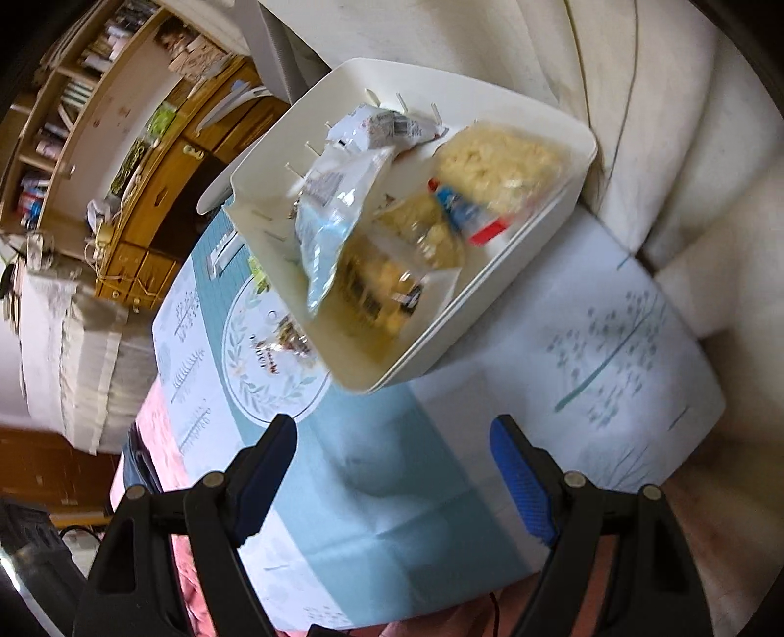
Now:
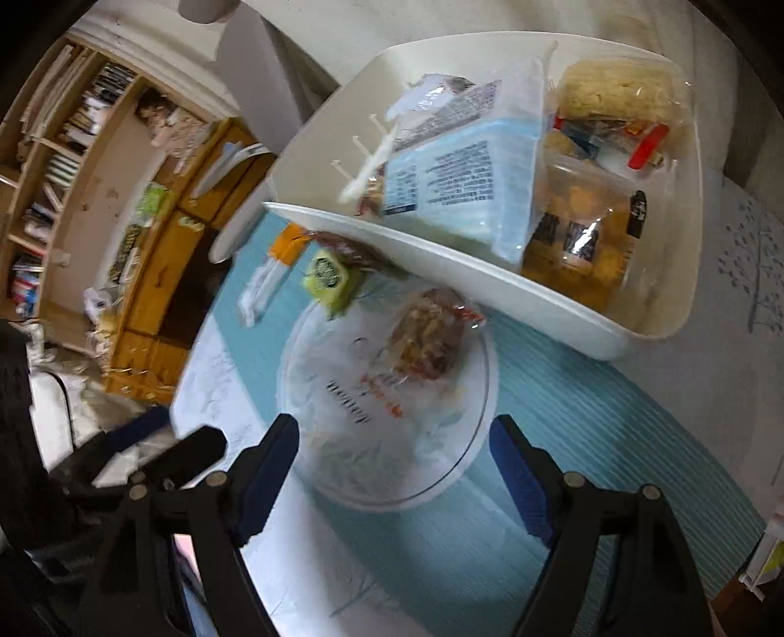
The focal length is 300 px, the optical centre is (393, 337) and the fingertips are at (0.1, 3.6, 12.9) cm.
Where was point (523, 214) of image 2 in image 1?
[323, 289]
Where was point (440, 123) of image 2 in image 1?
[318, 190]
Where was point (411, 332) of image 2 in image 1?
[288, 323]
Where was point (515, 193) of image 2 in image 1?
[321, 275]
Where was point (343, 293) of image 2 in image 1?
[265, 280]
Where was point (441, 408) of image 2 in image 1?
[303, 372]
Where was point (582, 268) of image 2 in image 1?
[373, 322]
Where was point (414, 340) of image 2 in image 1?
[289, 329]
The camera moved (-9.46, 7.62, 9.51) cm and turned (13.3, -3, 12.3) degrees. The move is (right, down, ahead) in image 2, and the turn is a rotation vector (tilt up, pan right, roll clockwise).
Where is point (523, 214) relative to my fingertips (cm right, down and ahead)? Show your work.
Match in image 1: (323, 289)
Lens distortion: too large to triangulate
Estimated depth: about 11.1 cm
Right of the camera: about 5.5 cm
Down from the camera: about -5.2 cm
Offset = (right, down, depth) - fingertips = (5.5, -5.2, 11.1) - (0.1, 3.6, 12.9) = (5.4, -8.8, -1.8) cm
Would closing now pinch that exact spot? no
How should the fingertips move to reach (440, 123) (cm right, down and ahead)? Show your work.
Match in image 1: (318, 190)
Lens distortion: too large to triangulate
Estimated depth: about 14.4 cm
Right of the camera: about 2.8 cm
Down from the camera: about -12.8 cm
Offset = (right, down, depth) - fingertips = (2.8, -12.8, 14.4) - (0.1, 3.6, 12.9) = (2.7, -16.4, 1.5) cm
Would closing now pinch that exact spot? no
